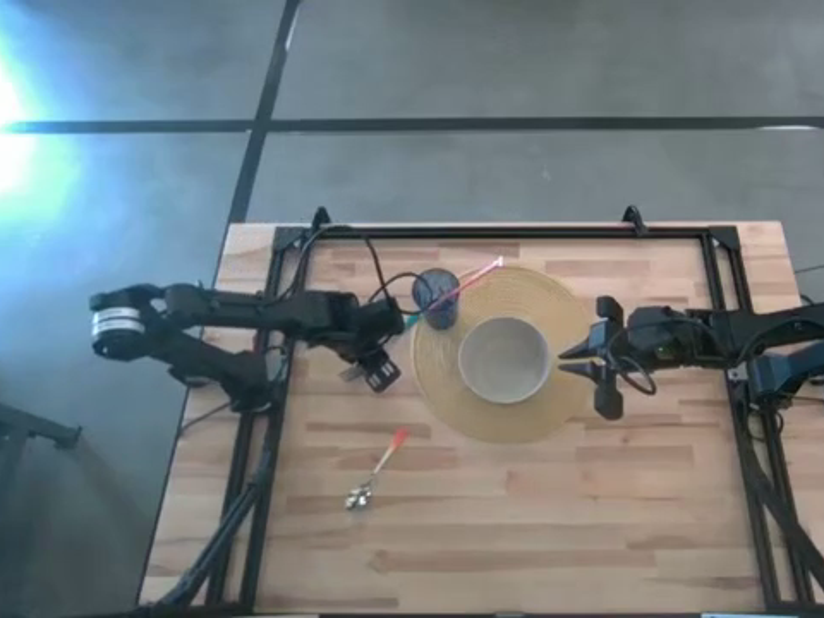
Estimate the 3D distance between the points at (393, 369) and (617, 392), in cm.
38.6
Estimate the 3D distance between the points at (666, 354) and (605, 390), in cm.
10.7
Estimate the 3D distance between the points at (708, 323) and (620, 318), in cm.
15.2
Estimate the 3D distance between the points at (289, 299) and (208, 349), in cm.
16.4
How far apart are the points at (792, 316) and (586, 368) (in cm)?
29.0
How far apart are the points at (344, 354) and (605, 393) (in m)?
0.436
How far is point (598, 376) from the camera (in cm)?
82.6
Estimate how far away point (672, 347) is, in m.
0.726
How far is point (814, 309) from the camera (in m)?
0.709
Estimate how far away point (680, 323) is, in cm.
70.2
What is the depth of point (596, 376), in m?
0.828
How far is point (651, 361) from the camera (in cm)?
79.1
